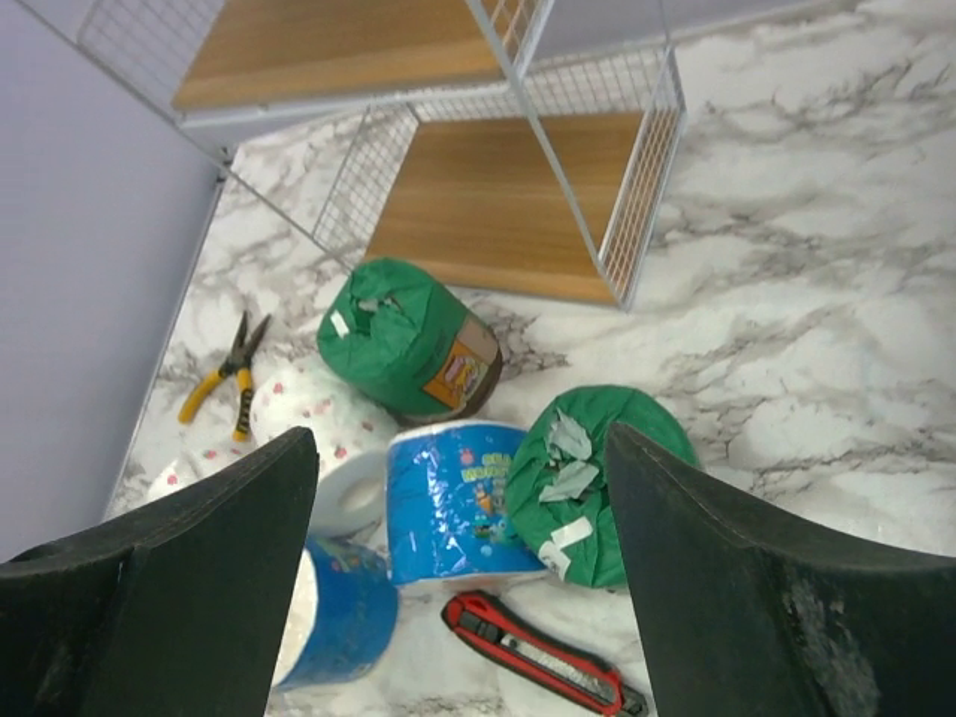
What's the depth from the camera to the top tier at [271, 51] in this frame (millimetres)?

385 millimetres

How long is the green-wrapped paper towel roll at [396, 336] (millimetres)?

148 millimetres

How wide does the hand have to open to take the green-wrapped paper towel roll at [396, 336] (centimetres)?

9.9 centimetres

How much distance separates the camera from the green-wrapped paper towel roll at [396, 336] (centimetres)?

42.0 centimetres

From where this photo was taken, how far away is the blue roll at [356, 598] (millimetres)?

433 millimetres

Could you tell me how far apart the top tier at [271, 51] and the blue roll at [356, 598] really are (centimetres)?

38.7 centimetres

